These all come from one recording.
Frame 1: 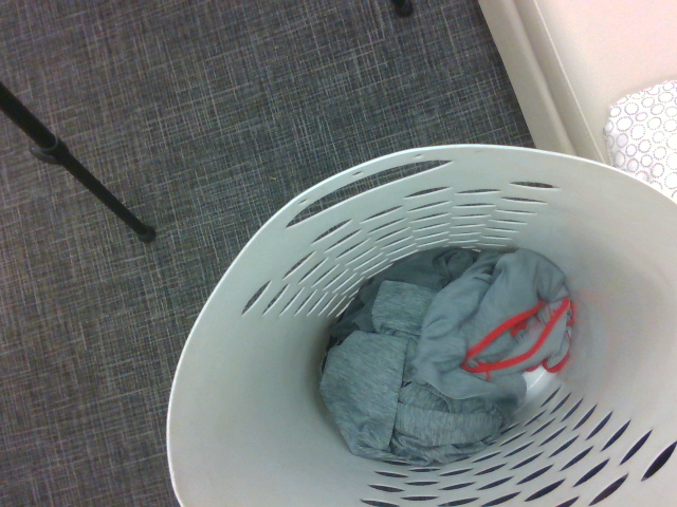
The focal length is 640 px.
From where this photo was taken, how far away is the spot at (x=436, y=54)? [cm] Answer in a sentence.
Looking through the camera, the spot at (x=436, y=54) is about 109.1 cm away.
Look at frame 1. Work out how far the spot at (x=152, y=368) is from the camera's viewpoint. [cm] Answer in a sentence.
Seen from the camera, the spot at (x=152, y=368) lies at a depth of 112.7 cm.
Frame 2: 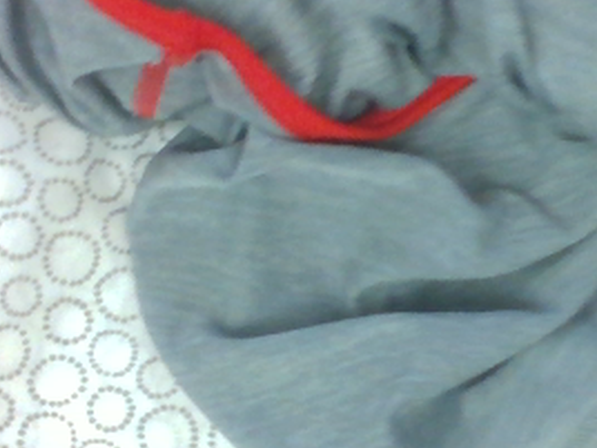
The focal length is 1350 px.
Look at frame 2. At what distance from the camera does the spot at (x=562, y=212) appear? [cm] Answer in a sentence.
The depth of the spot at (x=562, y=212) is 43.3 cm.
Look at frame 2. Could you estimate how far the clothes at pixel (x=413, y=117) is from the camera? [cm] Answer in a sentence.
In camera coordinates, the clothes at pixel (x=413, y=117) has a depth of 43.5 cm.
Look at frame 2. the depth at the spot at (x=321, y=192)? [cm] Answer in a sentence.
The spot at (x=321, y=192) lies at roughly 42.2 cm from the camera.
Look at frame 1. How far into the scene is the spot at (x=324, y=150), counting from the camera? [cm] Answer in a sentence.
The distance between the lens and the spot at (x=324, y=150) is 111.5 cm.
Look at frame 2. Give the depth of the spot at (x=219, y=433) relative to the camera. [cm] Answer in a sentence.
The camera sees the spot at (x=219, y=433) at a depth of 43.4 cm.
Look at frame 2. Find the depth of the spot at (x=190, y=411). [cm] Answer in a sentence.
The estimated depth of the spot at (x=190, y=411) from the camera is 43.4 cm.
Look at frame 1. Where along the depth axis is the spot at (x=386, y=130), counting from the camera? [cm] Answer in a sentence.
The camera is separated from the spot at (x=386, y=130) by 110.0 cm.
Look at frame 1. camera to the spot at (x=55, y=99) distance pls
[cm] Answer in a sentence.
Measured from the camera, the spot at (x=55, y=99) is 121.6 cm away.
